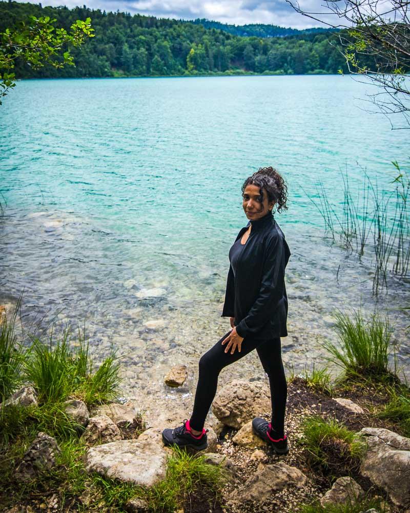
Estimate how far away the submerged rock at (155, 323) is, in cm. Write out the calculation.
Edges: (143, 325), (166, 323)
Physical span ≈ 35.3 cm
Apparent span = sqrt((166 - 143)^2 + (325 - 323)^2) = 23 px
Focal length ≈ 430 px
Distance = focal length * physical span / apparent span = 430 * 35.3 / 23 = 660.0 cm
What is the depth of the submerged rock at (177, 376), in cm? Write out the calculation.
Edges: (164, 377), (187, 377)
Physical span ≈ 27.7 cm
Apparent span = 187 - 164 = 23 px
Distance = focal length * physical span / apparent span = 430 * 27.7 / 23 = 517.9 cm
